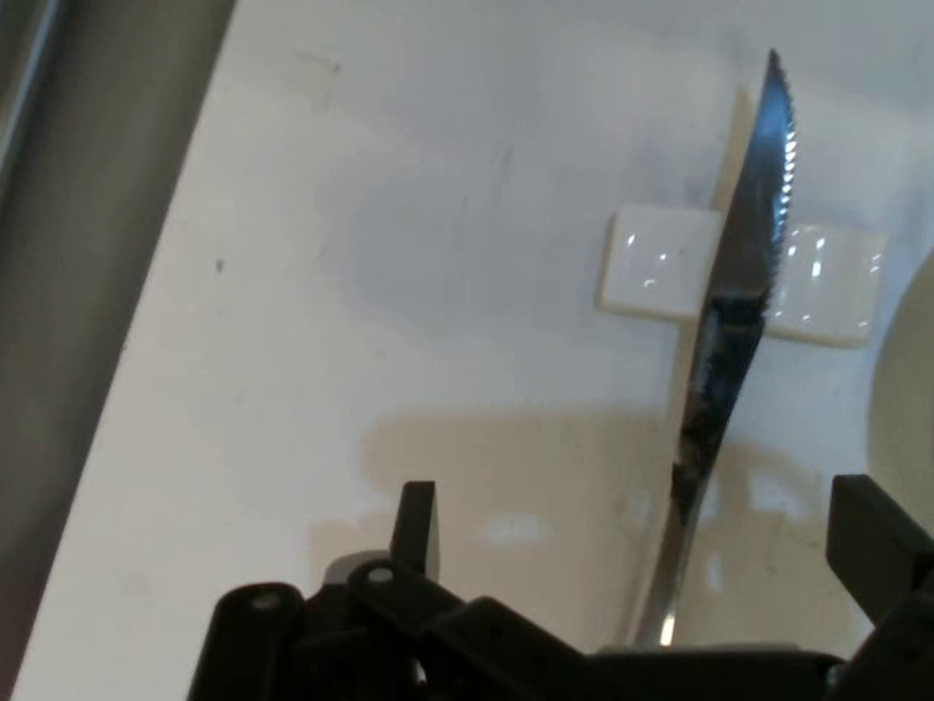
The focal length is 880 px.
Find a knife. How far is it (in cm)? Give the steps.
Location: (745, 270)
Edge pixels: (695, 345), (750, 359)
Size in pixels = sqrt((750 - 695)^2 + (359 - 345)^2) = 57 px
Actual size ≈ 1.6 cm
Depth = focal length * actual size / size in pixels = 880 * 1.6 / 57 = 24.7 cm
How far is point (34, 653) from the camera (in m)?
0.322
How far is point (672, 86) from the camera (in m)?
0.279
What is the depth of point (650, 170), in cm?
27.8
